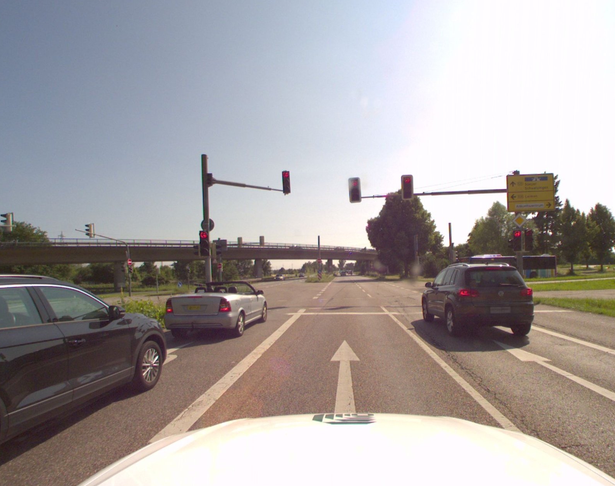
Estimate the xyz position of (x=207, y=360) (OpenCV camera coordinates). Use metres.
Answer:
(-1.72, 2.03, 6.58)

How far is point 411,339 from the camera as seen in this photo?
794 cm

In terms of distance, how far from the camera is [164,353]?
556 cm

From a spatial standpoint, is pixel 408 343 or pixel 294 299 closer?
pixel 408 343

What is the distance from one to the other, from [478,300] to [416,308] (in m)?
7.10

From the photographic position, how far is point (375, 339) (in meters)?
7.92

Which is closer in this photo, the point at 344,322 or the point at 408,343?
the point at 408,343

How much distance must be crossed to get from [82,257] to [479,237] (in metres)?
58.3

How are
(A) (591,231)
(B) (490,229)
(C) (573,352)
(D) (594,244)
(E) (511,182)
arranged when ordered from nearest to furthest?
(C) (573,352)
(E) (511,182)
(B) (490,229)
(A) (591,231)
(D) (594,244)

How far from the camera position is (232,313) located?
28.9 feet

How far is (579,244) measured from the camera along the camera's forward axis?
185 ft

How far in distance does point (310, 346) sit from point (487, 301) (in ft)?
12.6

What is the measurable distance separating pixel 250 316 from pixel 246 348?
271 cm

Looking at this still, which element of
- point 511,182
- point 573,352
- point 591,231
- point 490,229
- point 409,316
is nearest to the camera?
point 573,352

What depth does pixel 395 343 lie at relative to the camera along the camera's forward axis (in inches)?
294

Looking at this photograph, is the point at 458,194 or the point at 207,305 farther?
the point at 458,194

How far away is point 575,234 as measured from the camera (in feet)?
186

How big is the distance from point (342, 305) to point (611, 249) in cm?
7584

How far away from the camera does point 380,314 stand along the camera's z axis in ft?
41.5

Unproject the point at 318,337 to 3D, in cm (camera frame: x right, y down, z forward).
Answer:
(28, 216, 854)

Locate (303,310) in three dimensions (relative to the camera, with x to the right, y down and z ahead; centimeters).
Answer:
(-11, 260, 1458)

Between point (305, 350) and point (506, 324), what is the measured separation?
465 centimetres

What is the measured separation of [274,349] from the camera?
7272 mm
